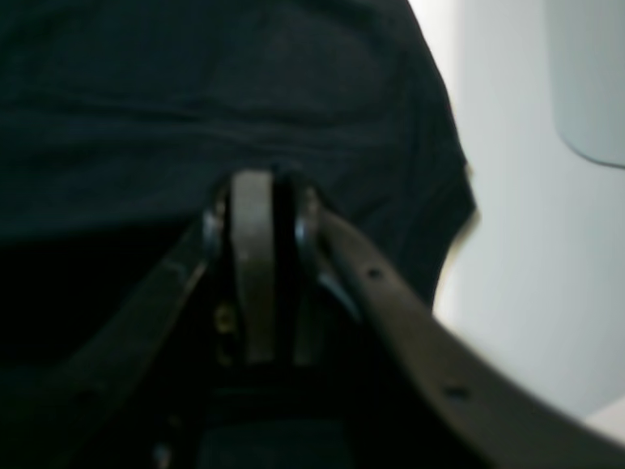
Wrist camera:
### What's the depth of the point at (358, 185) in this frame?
approximately 23.9 cm

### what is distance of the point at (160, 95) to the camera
approximately 23.1 cm

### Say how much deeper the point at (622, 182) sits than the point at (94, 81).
approximately 5.4 cm

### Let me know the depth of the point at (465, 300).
approximately 23.3 cm

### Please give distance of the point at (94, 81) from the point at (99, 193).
approximately 6.3 cm

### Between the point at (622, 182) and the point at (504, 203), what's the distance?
approximately 8.2 cm

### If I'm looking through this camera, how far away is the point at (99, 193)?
approximately 20.9 cm

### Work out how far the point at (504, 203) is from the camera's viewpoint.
approximately 25.6 cm

